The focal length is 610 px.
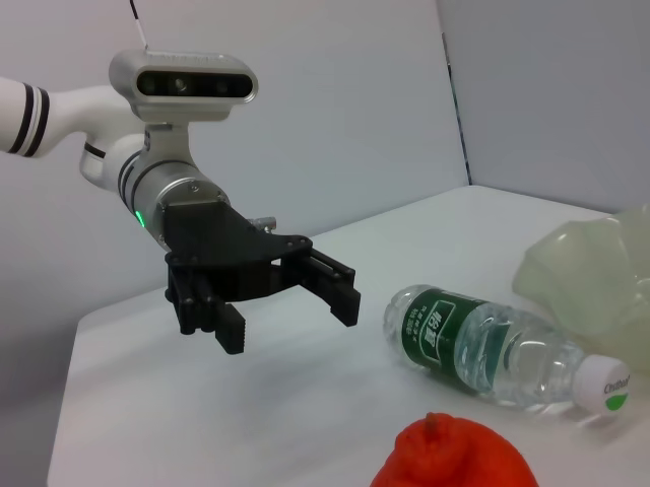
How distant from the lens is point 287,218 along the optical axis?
2.986 feet

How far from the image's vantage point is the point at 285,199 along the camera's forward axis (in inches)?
35.48

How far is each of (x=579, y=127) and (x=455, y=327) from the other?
0.397m

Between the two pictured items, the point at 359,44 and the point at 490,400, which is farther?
the point at 359,44

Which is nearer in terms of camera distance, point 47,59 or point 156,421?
point 156,421

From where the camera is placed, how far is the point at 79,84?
2.550 ft

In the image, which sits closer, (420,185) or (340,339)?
(340,339)

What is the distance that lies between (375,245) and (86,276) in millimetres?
392

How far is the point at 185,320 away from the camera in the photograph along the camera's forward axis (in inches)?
12.34

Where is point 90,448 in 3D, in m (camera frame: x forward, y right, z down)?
(0.507, -0.197, 0.167)

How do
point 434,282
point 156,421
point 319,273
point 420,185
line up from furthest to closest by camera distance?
point 420,185
point 434,282
point 156,421
point 319,273

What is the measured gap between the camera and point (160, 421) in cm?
51.9

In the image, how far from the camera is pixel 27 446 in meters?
0.864

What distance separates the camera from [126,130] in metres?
0.469

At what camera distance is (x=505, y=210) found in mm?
813

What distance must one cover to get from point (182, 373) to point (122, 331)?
18.6 centimetres

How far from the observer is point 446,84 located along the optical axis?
925 mm

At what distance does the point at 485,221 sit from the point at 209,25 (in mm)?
438

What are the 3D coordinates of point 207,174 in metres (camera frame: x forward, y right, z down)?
(0.856, -0.173, -0.099)

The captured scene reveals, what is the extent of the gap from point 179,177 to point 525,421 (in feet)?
0.893

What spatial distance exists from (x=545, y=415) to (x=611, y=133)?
382 millimetres

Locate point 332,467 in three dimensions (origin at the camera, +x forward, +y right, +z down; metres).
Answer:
(0.404, 0.000, 0.146)

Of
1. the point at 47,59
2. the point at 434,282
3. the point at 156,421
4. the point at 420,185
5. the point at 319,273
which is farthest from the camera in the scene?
the point at 420,185
